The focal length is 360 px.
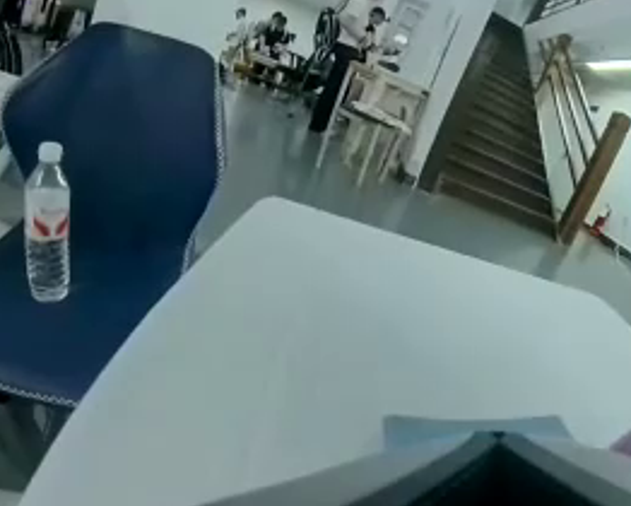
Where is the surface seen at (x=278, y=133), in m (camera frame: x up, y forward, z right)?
(0.919, 2.976, -0.324)

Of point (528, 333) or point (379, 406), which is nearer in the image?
point (379, 406)

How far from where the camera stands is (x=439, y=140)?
2.444 m

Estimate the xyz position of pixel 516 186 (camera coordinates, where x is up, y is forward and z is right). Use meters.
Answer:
(0.591, 2.740, 1.649)

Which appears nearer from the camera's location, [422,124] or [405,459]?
[405,459]

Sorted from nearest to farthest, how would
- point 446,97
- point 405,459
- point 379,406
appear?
point 405,459, point 379,406, point 446,97

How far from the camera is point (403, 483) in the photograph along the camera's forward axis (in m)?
0.072

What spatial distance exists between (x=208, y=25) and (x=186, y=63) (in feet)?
0.708

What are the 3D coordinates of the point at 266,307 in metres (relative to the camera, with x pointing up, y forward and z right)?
(-0.043, 0.313, -0.040)

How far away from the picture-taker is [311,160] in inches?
99.92

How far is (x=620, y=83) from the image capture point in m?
2.974

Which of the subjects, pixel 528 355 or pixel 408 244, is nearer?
pixel 528 355

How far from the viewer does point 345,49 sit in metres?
2.841

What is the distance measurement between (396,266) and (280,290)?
0.530ft

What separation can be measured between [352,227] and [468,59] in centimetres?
236.8

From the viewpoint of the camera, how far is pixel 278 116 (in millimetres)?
3527

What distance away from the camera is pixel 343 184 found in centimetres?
225.8

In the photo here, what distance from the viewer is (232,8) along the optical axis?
33.15 inches

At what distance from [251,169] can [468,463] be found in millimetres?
2168

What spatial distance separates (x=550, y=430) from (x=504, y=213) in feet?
9.196

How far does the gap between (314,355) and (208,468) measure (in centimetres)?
11.3

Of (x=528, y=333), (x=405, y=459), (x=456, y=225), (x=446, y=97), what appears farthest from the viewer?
(x=446, y=97)

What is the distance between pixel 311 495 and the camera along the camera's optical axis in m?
0.072
